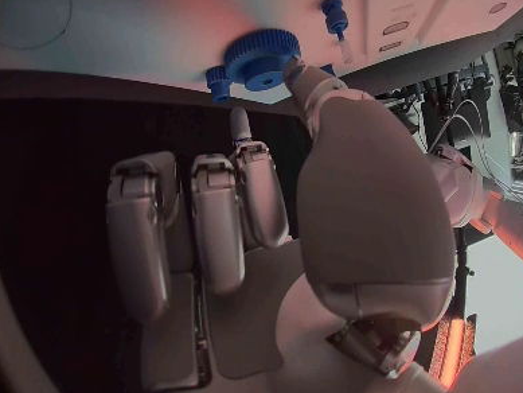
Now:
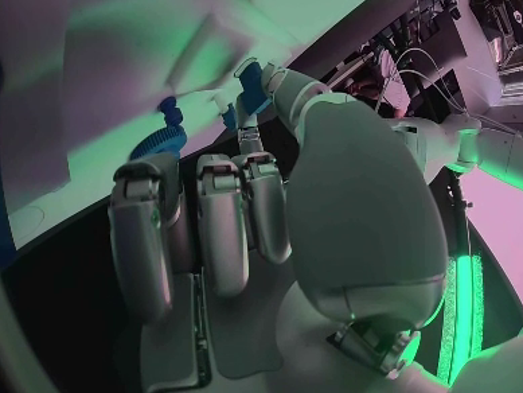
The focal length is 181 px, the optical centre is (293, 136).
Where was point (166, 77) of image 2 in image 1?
out of view
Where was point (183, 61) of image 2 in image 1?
out of view
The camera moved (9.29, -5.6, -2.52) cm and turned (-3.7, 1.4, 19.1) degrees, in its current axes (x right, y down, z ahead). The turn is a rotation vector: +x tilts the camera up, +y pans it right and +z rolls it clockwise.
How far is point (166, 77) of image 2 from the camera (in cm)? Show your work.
Same point in image 1: out of view, so can't triangulate
Depth by eye ≈ 9.4 cm
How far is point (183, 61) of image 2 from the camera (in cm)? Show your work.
Same point in image 1: out of view, so can't triangulate
Depth by eye ≈ 9.3 cm
